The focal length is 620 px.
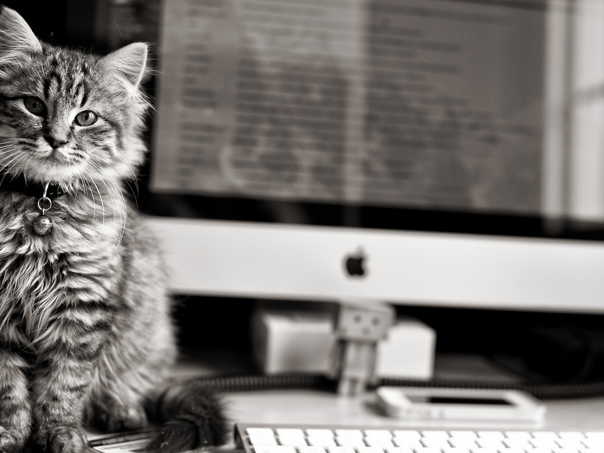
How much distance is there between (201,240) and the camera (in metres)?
0.90

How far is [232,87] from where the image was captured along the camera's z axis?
914 millimetres

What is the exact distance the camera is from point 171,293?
2.92 feet

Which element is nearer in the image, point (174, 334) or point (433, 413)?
point (433, 413)

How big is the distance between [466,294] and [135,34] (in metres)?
0.62

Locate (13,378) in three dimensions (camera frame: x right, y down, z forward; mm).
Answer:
(-300, 159, 649)

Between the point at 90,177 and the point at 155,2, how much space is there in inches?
13.6

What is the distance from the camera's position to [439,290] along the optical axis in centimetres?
94

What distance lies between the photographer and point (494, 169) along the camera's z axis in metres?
0.97

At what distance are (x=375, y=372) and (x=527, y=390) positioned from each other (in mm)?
221

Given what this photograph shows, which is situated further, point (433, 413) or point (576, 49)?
point (576, 49)

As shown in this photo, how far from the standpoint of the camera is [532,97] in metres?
0.97

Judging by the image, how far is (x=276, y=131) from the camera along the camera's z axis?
918mm

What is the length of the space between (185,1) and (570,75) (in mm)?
607

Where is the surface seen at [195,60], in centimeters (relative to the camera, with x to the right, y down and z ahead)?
(-15, -24, 91)

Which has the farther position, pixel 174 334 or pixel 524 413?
pixel 174 334

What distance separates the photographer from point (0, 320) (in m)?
0.65

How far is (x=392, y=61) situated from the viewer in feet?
3.07

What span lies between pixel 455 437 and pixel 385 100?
0.51m

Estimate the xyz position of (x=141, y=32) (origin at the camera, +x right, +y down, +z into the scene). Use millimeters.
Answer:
(-229, -277, 895)

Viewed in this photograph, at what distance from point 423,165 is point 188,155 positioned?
0.35 meters
